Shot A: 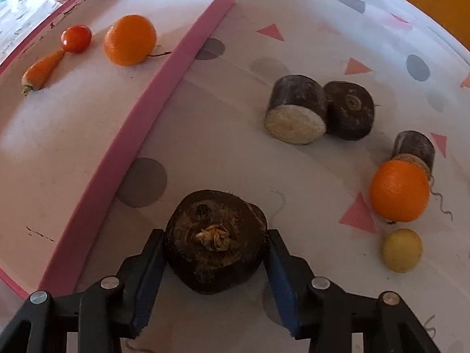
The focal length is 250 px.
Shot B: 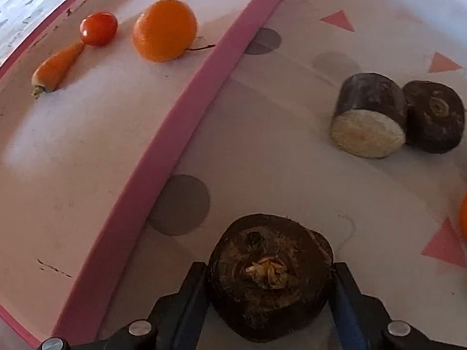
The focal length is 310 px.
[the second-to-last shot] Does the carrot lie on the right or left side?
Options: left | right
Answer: left
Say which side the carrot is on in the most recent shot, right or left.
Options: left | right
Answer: left
